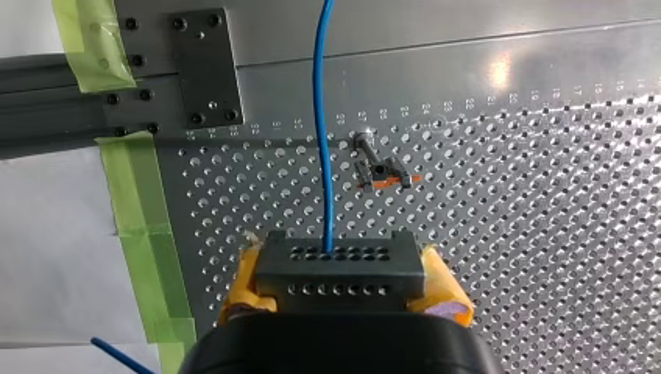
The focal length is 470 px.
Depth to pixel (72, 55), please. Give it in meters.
approx. 0.407 m
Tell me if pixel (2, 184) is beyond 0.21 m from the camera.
yes
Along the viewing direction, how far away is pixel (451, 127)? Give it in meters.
approx. 0.441 m
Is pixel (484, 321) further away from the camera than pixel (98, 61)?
yes
